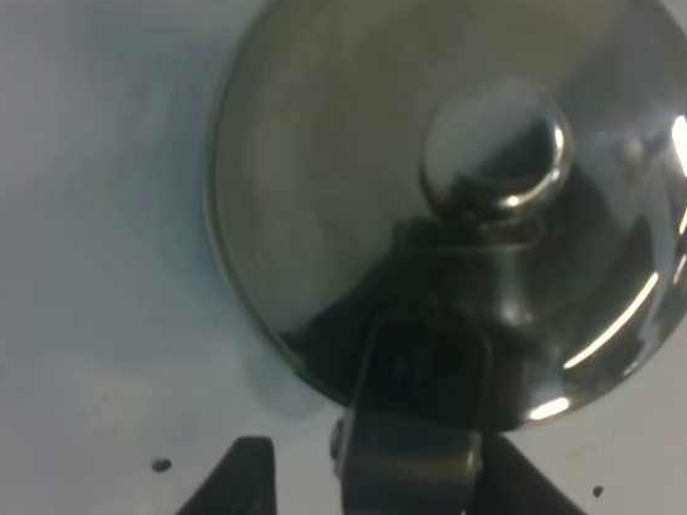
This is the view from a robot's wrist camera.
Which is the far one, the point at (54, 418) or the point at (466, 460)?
point at (54, 418)
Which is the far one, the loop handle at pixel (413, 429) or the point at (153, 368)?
point at (153, 368)
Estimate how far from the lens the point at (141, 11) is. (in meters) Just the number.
0.198
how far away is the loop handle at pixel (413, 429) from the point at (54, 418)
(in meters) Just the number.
0.138
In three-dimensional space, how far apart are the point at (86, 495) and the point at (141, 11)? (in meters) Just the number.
0.131
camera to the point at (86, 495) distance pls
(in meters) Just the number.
0.206
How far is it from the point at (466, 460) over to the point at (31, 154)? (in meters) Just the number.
0.151
